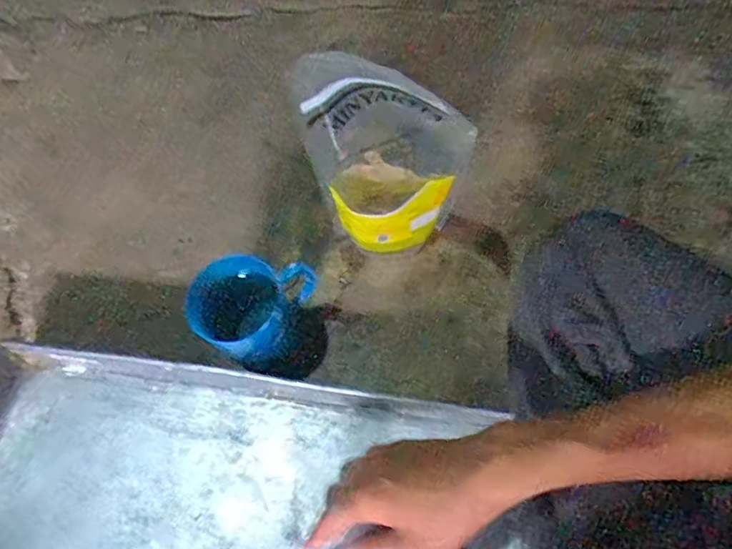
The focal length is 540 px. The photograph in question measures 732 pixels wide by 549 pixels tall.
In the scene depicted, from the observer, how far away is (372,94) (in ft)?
1.379

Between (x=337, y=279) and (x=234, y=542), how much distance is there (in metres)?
0.263

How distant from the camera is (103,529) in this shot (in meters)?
0.486

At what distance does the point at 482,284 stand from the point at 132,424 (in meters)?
0.374

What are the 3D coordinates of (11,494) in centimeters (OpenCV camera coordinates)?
(-32.6, 20.2, 49.6)

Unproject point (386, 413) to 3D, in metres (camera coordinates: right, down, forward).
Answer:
(0.019, 0.133, 0.515)

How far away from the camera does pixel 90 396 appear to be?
0.529 metres

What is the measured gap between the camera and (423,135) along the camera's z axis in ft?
1.537

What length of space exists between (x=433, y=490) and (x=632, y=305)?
181 mm

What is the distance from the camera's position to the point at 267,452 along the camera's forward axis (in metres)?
0.505

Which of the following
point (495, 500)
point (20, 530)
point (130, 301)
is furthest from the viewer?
point (130, 301)

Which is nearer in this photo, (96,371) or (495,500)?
(495,500)

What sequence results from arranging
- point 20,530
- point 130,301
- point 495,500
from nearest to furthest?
point 495,500, point 20,530, point 130,301

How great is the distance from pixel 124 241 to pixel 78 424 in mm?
202

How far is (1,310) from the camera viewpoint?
567mm

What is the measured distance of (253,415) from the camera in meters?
0.516

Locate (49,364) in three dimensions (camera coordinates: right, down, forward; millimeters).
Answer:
(-312, 89, 533)

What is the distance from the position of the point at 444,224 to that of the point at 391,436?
0.761 feet

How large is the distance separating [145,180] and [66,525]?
36.7 centimetres

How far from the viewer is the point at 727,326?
33.7cm

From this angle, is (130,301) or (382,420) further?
(130,301)

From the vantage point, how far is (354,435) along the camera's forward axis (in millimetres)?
509
